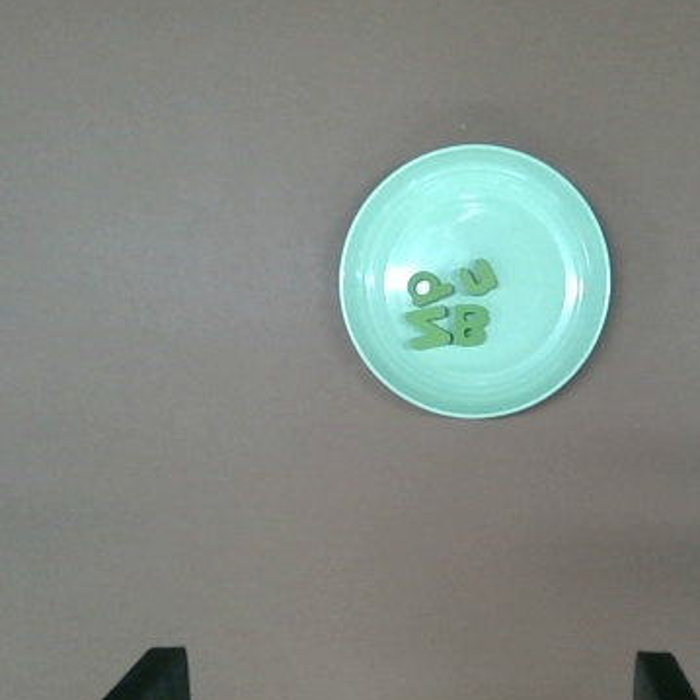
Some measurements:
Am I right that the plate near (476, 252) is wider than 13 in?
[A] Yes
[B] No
B
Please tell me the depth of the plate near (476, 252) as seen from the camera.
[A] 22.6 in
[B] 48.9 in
A
